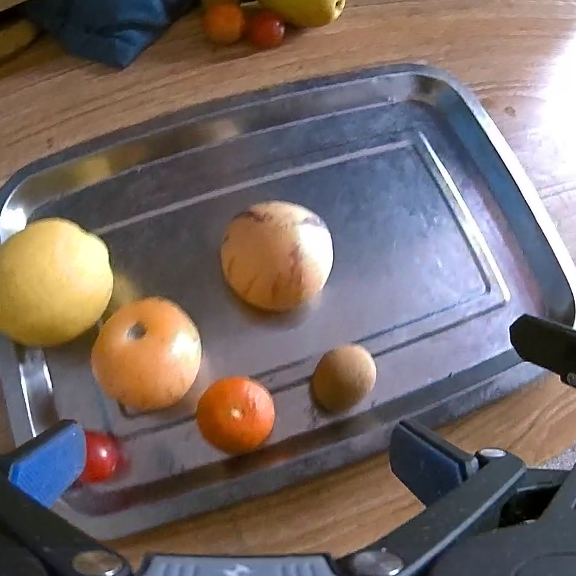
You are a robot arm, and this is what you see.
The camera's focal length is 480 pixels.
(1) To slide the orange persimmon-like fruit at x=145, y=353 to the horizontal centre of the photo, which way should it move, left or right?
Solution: right
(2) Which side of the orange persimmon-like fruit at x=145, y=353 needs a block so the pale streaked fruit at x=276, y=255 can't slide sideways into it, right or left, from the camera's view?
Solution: right
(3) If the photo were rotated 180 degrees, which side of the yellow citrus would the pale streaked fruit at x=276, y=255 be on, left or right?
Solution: left
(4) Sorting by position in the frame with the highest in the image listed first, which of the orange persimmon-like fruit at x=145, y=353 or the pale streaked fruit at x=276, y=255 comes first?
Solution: the pale streaked fruit
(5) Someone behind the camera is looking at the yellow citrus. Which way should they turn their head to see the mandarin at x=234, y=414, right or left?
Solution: right
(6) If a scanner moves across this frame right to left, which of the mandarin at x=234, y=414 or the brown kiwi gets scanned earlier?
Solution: the brown kiwi
